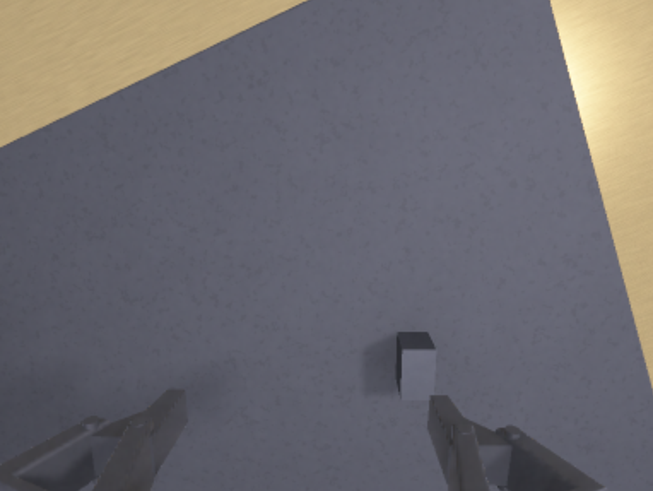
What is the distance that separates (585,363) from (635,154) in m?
0.903

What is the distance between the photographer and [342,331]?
0.951ft

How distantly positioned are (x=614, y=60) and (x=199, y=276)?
3.484 ft

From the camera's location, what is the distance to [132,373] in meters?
0.306

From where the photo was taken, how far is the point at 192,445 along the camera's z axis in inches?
12.41

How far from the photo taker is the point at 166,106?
0.269 metres

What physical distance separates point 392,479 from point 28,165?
1.163ft

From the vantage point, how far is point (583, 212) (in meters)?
0.265

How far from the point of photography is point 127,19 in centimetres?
95.6

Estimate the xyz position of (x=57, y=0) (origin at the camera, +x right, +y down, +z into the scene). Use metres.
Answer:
(-0.615, -0.556, 0.959)

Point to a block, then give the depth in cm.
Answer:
(416, 365), 26.0 cm

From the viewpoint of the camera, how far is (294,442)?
0.309 metres

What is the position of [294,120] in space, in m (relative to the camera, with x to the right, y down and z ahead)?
(-0.020, -0.081, 0.266)

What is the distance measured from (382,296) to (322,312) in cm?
4.5

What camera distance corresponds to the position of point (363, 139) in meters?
0.265
